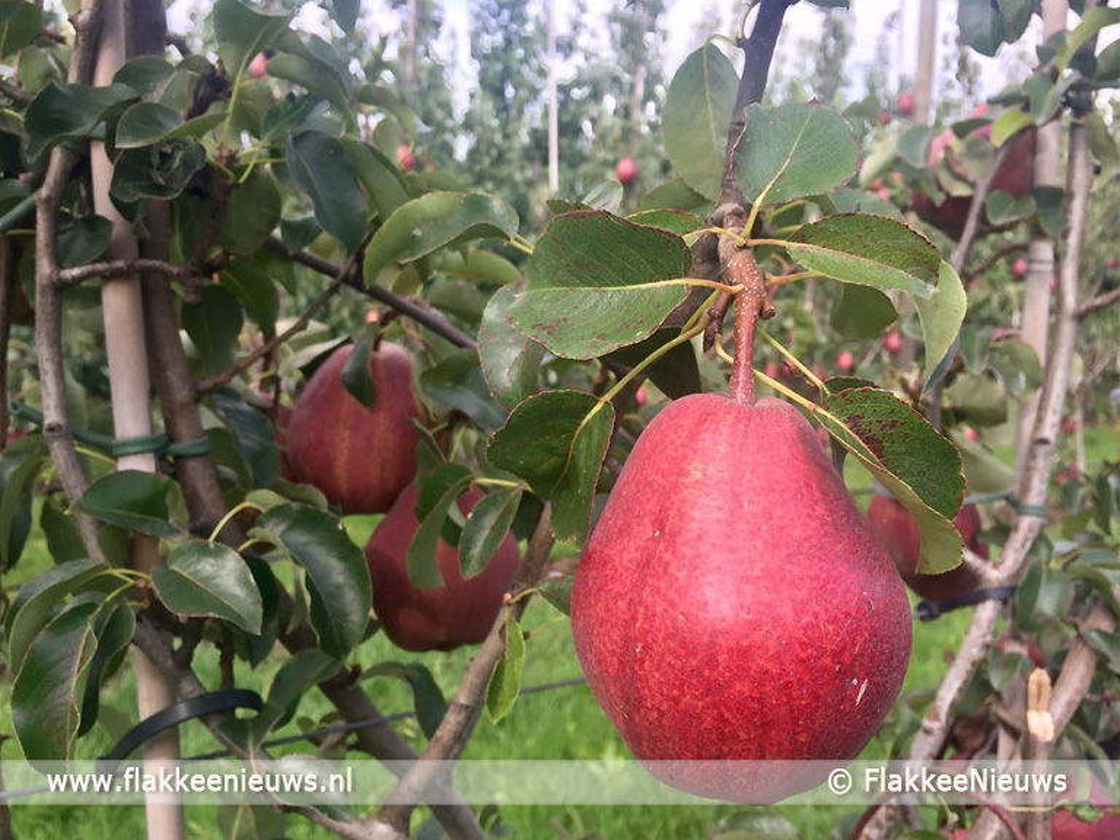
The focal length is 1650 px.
[request] Could you estimate how far the tree branch at (470,687) is from the camera? Report lengths in centimetres. Round it.
[reply] 59 centimeters
[request] What is the longest measurement of the pear stem at (744,315)? Report lengths in centimetres. Round it.
[reply] 4 centimeters
[request] From the tree branch at (470,687), how far is the small red pear at (358,432)? Report lengths in centimetres. Round it.
[reply] 17 centimeters
[request] What's the depth to the large red pear at (738,605)? Report lengths in centimetres. Round it.
[reply] 43 centimeters
[request] How broad is the large red pear at (738,605)? Report lengths in centimetres. Round it.
[reply] 9 centimeters
[request] What width must the gripper clear to close on the pear stem at (744,315)? Report lengths in centimetres. Round it.
[reply] 1 centimeter
[request] Not the length, the width: how wide is the small red pear at (358,432)? Report lengths in centimetres. Round it.
[reply] 8 centimeters
[request] Guess how far the pear stem at (744,315) is from the lens. Report lengths in centimetres. Round it.
[reply] 43 centimeters
